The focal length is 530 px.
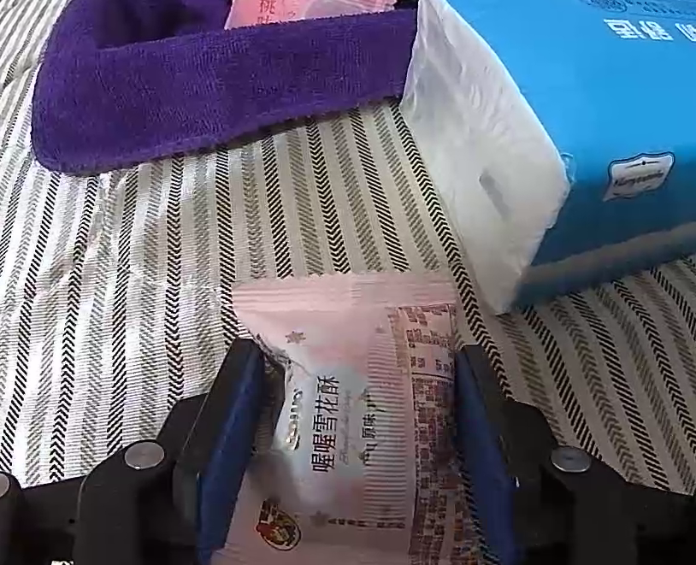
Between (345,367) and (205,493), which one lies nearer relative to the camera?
(205,493)

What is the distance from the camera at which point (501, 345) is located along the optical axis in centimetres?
13.1

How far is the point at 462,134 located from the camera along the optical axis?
132mm

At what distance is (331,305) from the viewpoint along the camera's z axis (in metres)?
0.122

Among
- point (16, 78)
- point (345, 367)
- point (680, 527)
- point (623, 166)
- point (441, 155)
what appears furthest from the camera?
point (16, 78)

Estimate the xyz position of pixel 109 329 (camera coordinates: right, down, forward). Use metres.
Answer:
(-0.065, 0.014, 0.133)

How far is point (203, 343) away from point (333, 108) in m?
0.089

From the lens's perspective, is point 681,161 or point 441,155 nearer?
point 681,161

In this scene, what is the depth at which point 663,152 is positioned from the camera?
0.307ft

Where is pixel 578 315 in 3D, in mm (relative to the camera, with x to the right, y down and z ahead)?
(63, 10, 134)

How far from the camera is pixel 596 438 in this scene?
116 mm

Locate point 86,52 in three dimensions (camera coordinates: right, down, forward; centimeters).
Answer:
(-8.6, -7.2, 14.3)

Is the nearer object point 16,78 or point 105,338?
point 105,338

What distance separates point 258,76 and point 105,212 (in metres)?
0.066

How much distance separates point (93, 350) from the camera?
0.426 feet

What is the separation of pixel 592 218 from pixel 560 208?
0.011 metres

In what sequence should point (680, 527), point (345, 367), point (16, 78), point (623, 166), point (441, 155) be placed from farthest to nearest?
point (16, 78), point (441, 155), point (345, 367), point (623, 166), point (680, 527)

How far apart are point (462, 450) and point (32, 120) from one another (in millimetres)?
169

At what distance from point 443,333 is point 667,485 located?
7.2 cm

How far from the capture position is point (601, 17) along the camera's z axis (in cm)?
11.5

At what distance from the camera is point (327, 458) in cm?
10.5

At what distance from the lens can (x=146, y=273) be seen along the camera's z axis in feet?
0.471

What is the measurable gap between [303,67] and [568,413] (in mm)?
127
